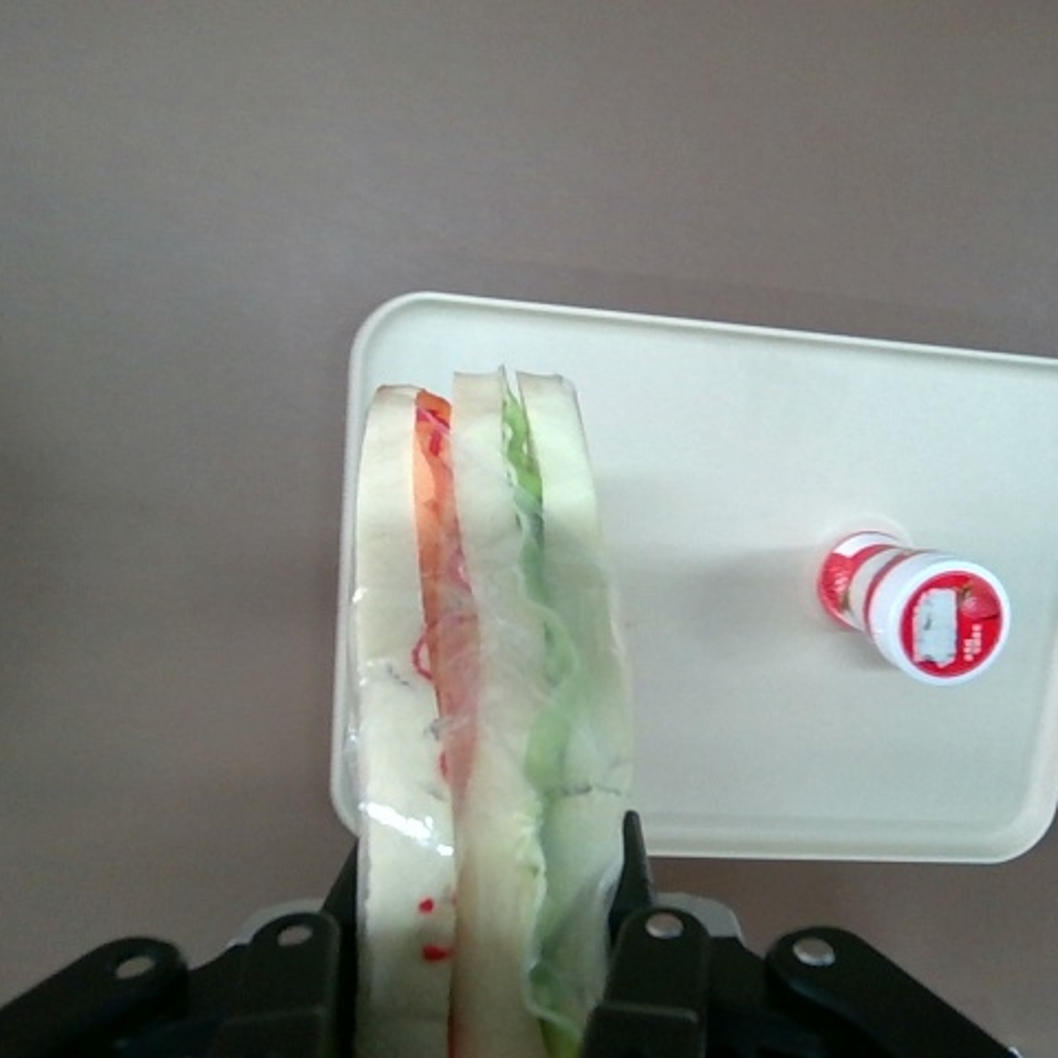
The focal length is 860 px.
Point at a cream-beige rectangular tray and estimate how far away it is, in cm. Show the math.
Pixel: (750, 446)
Endpoints: (689, 854), (746, 326)
Span in pixels = sqrt((746 - 689)^2 + (854 - 326)^2) = 531 px
Real span ≈ 27.0 cm
Distance = focal length * real span / span in pixels = 860 * 27.0 / 531 = 43.7 cm
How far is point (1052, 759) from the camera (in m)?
0.465
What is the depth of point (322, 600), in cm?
40.9
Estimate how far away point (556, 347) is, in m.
0.398
